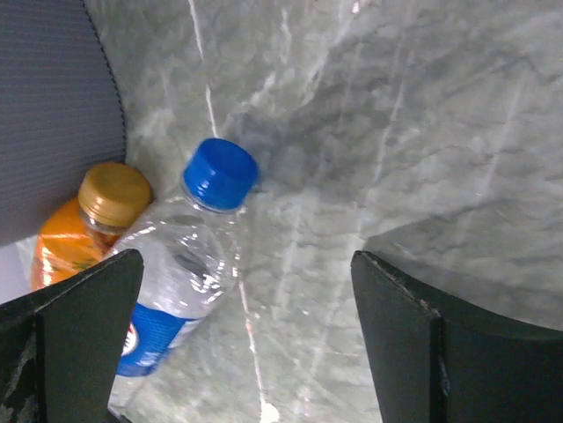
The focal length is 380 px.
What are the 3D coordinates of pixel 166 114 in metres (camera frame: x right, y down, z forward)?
(-0.066, -0.056, 0.215)

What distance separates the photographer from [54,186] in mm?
229

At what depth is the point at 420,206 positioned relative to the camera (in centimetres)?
13.4

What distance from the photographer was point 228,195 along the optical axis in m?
0.164

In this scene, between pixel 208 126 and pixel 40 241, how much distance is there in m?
0.143

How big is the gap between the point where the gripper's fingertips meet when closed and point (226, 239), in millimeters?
44

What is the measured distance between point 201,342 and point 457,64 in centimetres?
22.2

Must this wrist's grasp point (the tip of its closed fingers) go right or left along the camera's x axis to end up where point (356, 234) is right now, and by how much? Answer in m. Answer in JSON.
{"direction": "right", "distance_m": 0.043}

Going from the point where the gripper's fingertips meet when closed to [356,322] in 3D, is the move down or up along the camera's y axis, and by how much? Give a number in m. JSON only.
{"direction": "down", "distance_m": 0.029}

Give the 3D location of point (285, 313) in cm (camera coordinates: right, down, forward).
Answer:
(0.2, 5.1, 19.4)

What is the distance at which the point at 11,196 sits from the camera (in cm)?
21.2

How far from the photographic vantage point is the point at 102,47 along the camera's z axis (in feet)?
0.791

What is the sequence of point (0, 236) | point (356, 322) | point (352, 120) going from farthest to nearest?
point (0, 236) → point (356, 322) → point (352, 120)

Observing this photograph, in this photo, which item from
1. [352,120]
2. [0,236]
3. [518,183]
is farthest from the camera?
[0,236]

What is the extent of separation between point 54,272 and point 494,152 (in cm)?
25.8

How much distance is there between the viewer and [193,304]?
7.94 inches

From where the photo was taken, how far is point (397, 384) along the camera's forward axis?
0.102 metres

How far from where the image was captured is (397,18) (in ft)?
0.400

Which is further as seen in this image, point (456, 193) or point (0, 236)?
point (0, 236)

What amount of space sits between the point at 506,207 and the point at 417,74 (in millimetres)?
49

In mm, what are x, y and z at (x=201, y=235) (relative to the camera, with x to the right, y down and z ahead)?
(-39, 12, 182)

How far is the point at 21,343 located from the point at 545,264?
0.445 ft

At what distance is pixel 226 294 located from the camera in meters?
0.210

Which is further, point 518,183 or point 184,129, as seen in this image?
point 184,129

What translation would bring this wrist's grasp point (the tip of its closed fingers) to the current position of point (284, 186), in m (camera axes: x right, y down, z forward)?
(0.015, -0.029, 0.023)

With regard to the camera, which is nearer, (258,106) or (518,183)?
(518,183)

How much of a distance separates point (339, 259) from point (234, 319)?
0.093 metres
